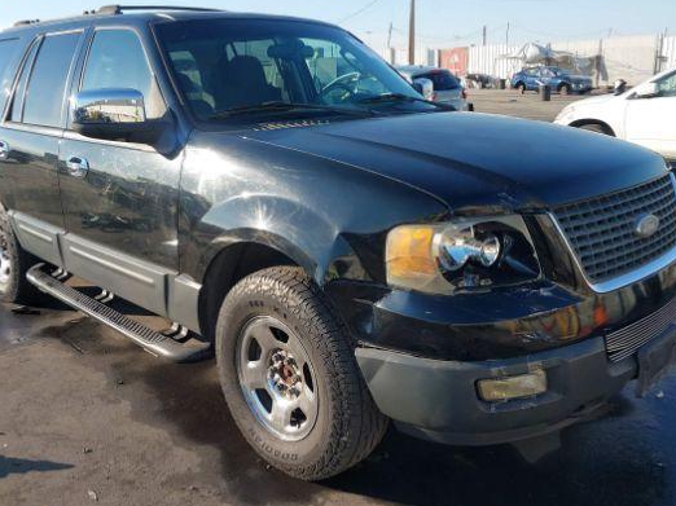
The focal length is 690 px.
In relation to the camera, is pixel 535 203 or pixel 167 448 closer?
pixel 535 203

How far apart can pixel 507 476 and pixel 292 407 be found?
97 cm

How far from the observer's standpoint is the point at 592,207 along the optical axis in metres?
2.53

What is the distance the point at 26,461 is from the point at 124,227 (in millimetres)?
1206

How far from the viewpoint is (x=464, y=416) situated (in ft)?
7.72

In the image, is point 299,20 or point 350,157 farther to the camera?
point 299,20

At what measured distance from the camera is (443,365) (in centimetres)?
231

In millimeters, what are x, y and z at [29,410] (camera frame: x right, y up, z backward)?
(-1651, -844, -3639)

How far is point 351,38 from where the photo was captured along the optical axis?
4.48m

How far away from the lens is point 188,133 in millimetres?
3155

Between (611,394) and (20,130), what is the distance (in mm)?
3871

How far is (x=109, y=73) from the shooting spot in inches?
147

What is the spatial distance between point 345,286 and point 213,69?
1606 mm

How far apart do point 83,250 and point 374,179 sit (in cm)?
217

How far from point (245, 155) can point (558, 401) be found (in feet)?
5.07

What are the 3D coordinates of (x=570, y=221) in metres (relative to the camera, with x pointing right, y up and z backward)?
(0.81, 0.11, -2.44)

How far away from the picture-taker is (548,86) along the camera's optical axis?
35.2 metres

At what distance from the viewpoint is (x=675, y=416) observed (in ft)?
11.4

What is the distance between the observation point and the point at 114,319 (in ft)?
12.8

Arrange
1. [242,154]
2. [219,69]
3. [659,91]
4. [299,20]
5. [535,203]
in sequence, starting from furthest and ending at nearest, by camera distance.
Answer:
[659,91] → [299,20] → [219,69] → [242,154] → [535,203]

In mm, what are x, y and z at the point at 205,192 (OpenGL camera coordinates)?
(-585, 268, -3005)

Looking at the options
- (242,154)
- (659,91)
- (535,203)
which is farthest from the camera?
(659,91)

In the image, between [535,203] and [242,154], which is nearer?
[535,203]
